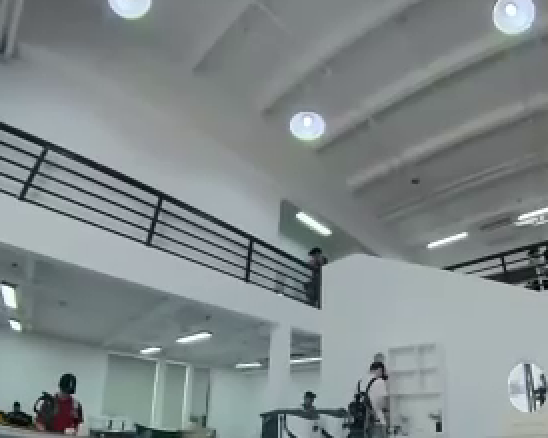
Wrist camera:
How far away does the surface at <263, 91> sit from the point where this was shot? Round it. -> From the lens, the surface at <263, 91> is about 5.2 metres away.
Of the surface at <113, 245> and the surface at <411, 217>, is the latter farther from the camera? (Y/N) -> Y
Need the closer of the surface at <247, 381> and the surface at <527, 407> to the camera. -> Depth-wise, of the surface at <247, 381> and the surface at <527, 407>, the nearer is the surface at <527, 407>.
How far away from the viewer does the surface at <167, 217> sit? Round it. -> In camera coordinates, the surface at <167, 217> has a depth of 4.0 metres.
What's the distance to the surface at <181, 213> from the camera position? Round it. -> Looking through the camera, the surface at <181, 213> is about 4.1 metres away.
